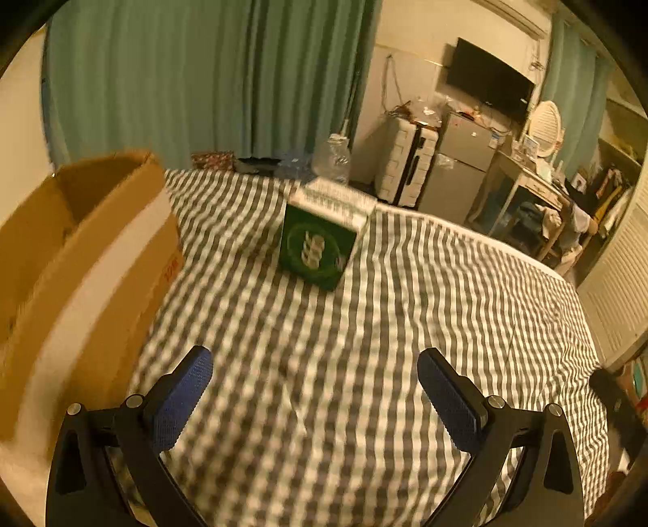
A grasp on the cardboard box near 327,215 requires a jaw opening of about 72 mm.
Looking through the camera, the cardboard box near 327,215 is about 215 mm away.
